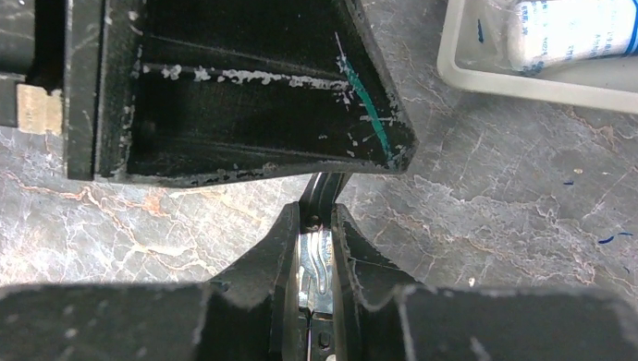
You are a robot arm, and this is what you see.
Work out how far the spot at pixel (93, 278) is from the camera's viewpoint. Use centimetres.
24.5cm, roughly.
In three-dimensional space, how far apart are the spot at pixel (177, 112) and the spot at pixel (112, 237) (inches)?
Straight line: 7.5in.
